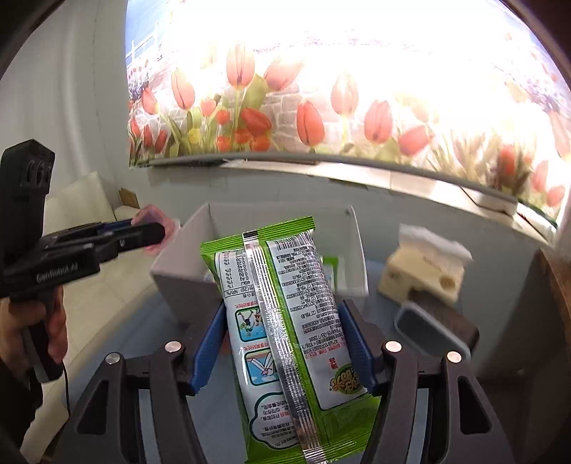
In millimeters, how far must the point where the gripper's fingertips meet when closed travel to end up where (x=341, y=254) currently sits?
320

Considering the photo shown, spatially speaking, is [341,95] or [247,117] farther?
[247,117]

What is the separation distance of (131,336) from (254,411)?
344 millimetres

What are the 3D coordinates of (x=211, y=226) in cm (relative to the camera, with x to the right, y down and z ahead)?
(-14.5, -4.2, 44.3)

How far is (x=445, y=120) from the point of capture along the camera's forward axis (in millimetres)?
284

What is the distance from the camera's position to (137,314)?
335 mm

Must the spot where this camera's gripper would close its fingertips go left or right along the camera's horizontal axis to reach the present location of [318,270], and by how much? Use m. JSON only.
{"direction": "right", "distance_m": 0.018}

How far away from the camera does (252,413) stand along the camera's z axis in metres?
0.075

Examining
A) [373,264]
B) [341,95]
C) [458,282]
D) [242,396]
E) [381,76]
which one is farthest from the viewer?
[373,264]

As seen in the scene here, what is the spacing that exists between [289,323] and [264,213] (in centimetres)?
33.0

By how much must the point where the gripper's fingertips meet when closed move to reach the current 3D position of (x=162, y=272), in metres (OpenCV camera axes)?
(-0.159, -0.002, 0.131)

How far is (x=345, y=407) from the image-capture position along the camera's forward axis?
0.244ft

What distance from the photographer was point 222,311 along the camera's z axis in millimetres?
100

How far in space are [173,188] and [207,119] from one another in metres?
0.374

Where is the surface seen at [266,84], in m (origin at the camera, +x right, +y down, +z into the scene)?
(-0.032, -0.350, 0.382)

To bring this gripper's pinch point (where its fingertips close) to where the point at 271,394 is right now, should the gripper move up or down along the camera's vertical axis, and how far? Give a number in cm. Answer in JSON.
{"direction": "down", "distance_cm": 2.7}

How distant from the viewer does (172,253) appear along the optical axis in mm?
318

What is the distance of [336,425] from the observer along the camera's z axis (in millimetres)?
70

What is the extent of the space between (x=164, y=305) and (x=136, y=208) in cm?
93.8

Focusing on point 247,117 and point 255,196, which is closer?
point 247,117

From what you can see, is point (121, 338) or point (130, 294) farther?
point (130, 294)

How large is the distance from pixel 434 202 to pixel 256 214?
379 millimetres

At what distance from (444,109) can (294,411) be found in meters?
0.494

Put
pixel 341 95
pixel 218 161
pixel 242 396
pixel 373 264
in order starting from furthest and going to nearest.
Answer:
pixel 218 161 → pixel 373 264 → pixel 341 95 → pixel 242 396

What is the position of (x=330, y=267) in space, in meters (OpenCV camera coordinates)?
(0.091, 0.040, 0.405)

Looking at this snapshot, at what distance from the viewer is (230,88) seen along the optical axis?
0.413 m

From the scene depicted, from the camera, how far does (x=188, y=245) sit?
367 millimetres
